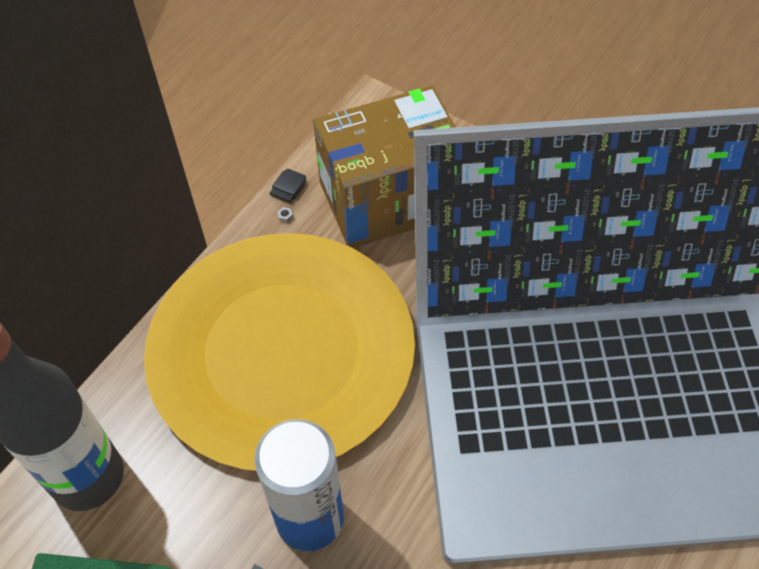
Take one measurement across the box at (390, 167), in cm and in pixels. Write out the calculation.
Actual size: about 12.2 cm
Edges: (372, 102), (409, 230)
Size in pixels = sqrt((409 - 372)^2 + (230 - 102)^2) = 133 px
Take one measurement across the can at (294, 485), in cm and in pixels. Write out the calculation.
Actual size: about 5.1 cm
Edges: (263, 490), (338, 480)
Size in pixels = sqrt((338 - 263)^2 + (490 - 480)^2) = 76 px
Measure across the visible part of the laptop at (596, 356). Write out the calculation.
Actual size: about 32.4 cm
Edges: (581, 119), (609, 552)
Size in pixels = sqrt((609 - 581)^2 + (552 - 119)^2) = 434 px
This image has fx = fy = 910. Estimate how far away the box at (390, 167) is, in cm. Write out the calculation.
Distance from the camera = focal length * actual size / size in pixels = 910 * 12.2 / 133 = 83.5 cm
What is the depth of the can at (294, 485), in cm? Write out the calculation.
Distance from the camera = focal length * actual size / size in pixels = 910 * 5.1 / 76 = 61.1 cm
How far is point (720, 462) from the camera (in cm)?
71.8
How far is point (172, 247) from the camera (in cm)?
149.8
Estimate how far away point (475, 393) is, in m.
0.752
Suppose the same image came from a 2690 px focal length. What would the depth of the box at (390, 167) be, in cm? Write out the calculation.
Distance from the camera = focal length * actual size / size in pixels = 2690 * 12.2 / 133 = 246.8 cm
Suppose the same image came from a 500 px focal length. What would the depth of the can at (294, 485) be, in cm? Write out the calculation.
Distance from the camera = focal length * actual size / size in pixels = 500 * 5.1 / 76 = 33.6 cm
